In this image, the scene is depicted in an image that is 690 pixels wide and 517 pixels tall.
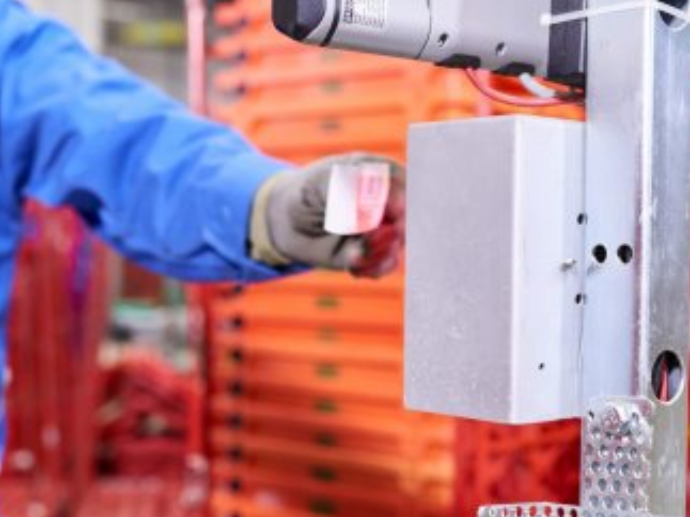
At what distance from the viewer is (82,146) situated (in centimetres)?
201

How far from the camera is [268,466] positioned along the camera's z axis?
151 inches

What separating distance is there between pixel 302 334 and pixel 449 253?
2429mm

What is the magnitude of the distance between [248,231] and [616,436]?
701 millimetres

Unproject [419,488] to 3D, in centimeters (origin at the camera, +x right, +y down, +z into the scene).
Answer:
(21, 64, 330)

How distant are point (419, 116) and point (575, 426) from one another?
955mm

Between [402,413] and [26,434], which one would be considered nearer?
[402,413]

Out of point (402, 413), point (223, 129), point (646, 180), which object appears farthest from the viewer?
point (402, 413)

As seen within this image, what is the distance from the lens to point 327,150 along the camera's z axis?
3556 mm

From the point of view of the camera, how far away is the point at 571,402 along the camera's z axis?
50.3 inches

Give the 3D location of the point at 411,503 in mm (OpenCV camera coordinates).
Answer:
(185, 680, 3313)

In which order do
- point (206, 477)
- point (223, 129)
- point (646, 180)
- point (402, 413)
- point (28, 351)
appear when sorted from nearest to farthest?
point (646, 180) → point (223, 129) → point (402, 413) → point (206, 477) → point (28, 351)

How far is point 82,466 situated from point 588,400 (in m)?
5.90

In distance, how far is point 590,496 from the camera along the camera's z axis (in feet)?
4.14

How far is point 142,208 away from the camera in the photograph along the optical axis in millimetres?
1919

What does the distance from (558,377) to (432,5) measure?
427 millimetres

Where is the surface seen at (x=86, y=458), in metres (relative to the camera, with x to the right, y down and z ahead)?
(-1.45, 1.12, 6.83)

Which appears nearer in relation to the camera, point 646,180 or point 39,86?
point 646,180

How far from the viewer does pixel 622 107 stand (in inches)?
50.4

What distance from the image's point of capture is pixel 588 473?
127 cm

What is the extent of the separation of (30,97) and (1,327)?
1.39 feet

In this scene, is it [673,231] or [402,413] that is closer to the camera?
[673,231]

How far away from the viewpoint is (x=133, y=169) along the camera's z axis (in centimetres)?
195
